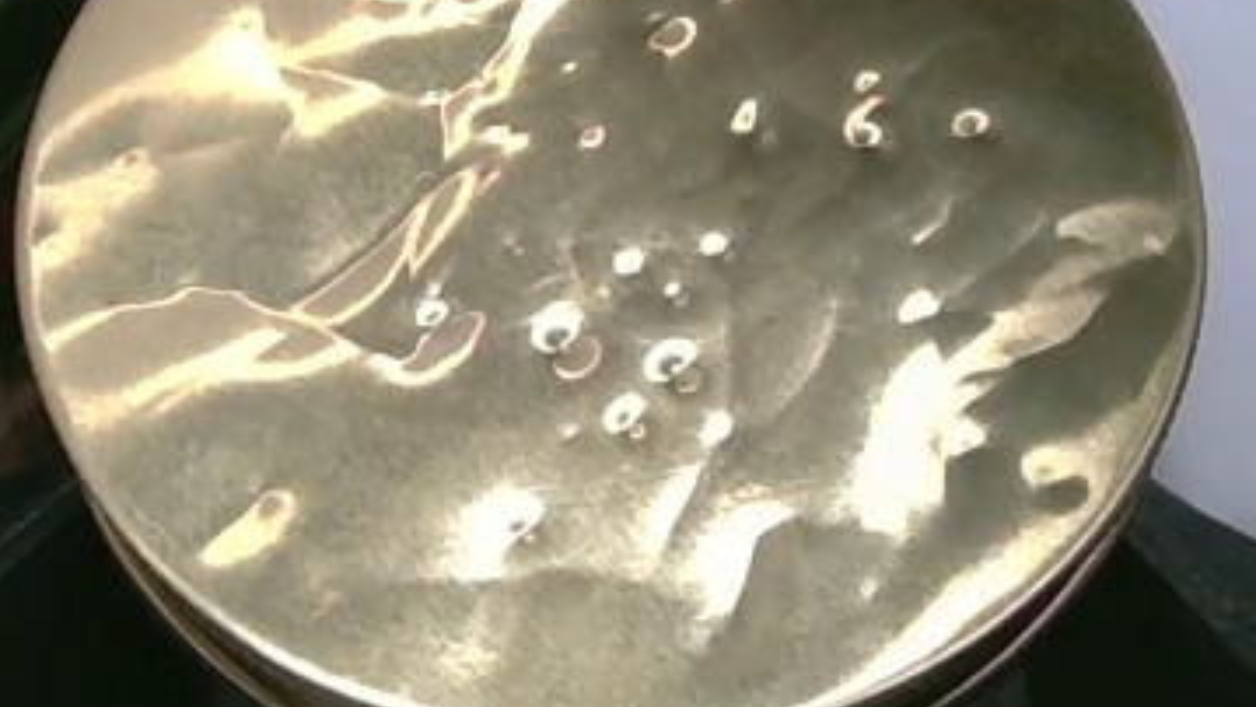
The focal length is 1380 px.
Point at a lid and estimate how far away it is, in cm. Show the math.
Location: (610, 239)
Edge pixels: (19, 255), (1201, 255)
Apparent size = 1201 - 19 = 1182 px
Real size ≈ 7.8 cm
Distance from the camera = focal length × real size / apparent size = 1380 × 7.8 / 1182 = 9.1 cm
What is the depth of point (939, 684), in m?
0.08
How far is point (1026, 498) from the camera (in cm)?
8.4
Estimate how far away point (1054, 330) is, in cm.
8.9
